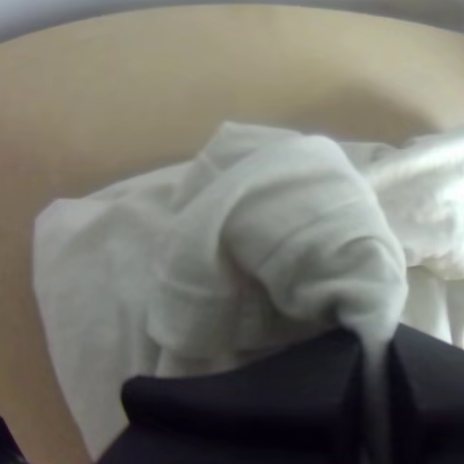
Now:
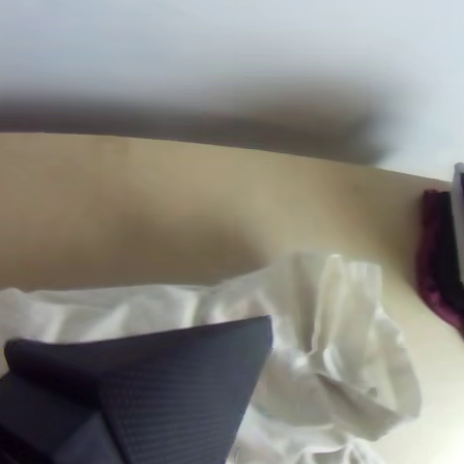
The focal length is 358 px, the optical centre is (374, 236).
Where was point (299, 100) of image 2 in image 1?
out of view
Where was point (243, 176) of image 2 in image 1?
[397, 45]
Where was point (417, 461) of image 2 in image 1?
out of view
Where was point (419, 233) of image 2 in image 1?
out of view
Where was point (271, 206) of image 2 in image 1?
[428, 74]
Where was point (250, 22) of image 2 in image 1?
out of view
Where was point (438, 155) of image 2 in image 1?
out of view
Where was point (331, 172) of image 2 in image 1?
out of view
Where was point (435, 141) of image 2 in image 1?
out of view
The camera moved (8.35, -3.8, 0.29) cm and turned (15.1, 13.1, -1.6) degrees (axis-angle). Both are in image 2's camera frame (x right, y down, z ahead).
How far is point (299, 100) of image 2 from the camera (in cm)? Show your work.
Same point in image 1: out of view, so can't triangulate
Estimated depth ≈ 49.3 cm
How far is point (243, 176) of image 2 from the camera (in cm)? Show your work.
Same point in image 1: (397, 45)
Lens distortion: too large to triangulate
Estimated depth ≈ 34.7 cm
